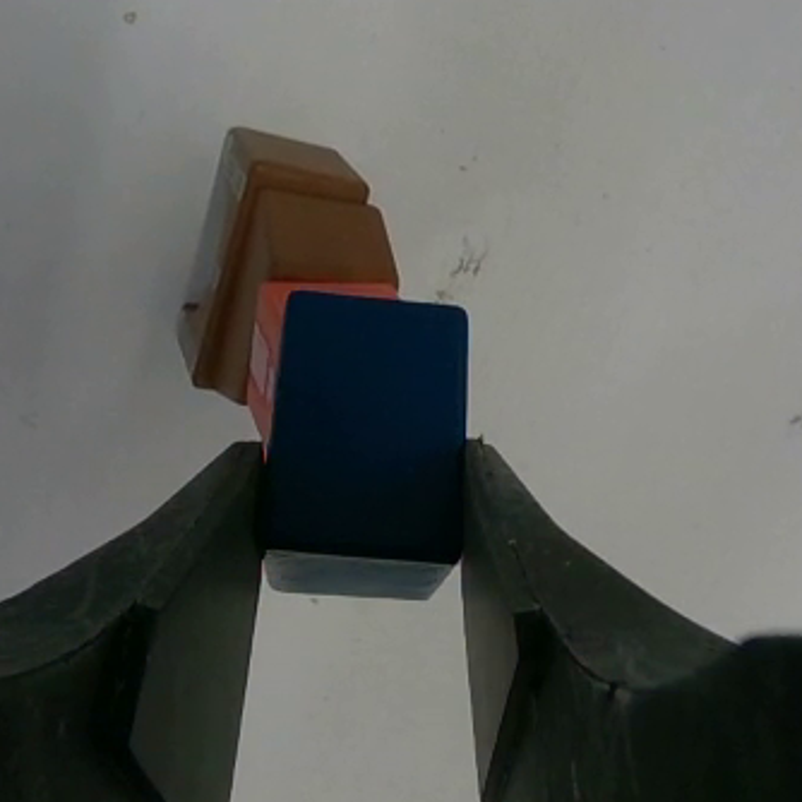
Could you tell me the width of the blue block at (x=368, y=426)? No need to be exact. Roughly 3 centimetres
Depth reading at the blue block at (x=368, y=426)? No need to be exact. Roughly 14 centimetres
how long is the blue block at (x=368, y=426) actually, not in the image
No need to be exact. Roughly 5 centimetres
